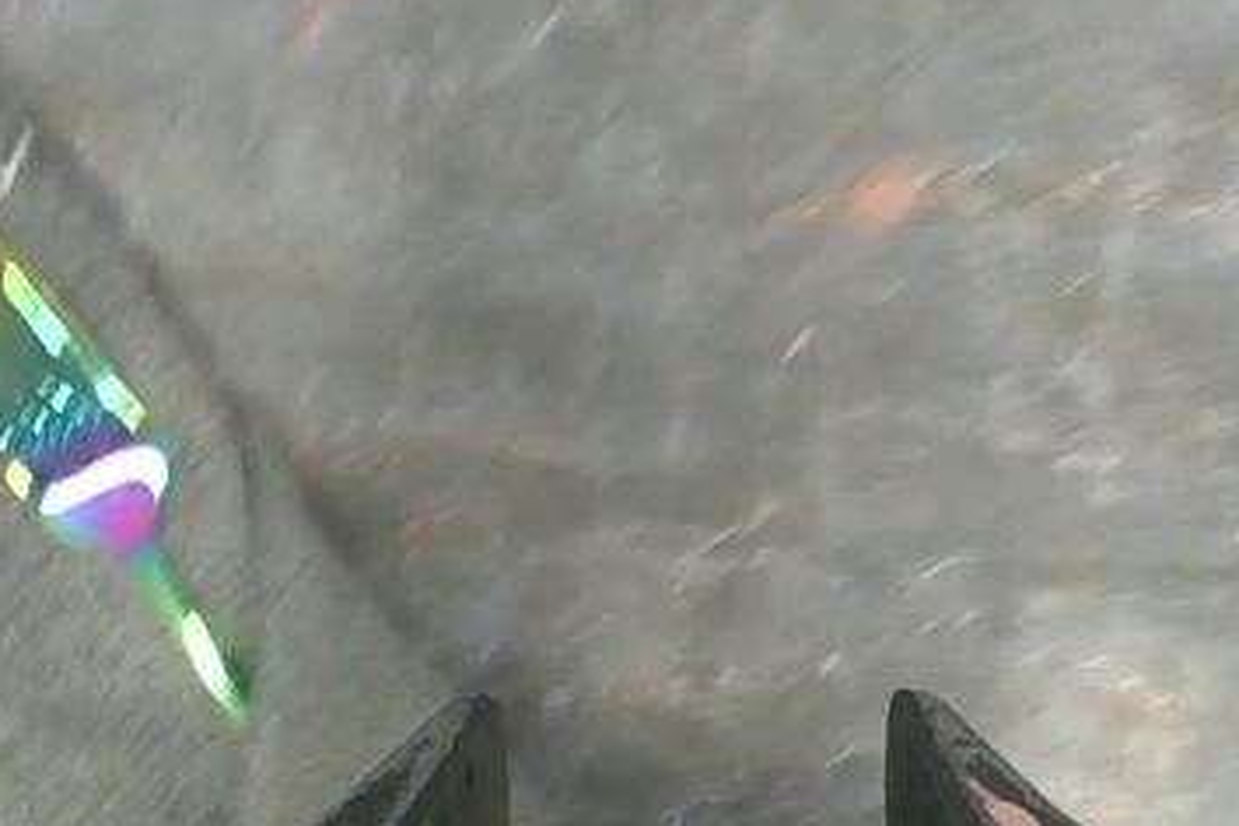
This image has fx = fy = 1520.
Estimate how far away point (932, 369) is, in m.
0.342
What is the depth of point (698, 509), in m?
0.327
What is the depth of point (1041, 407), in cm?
35.2
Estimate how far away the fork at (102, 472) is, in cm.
27.4
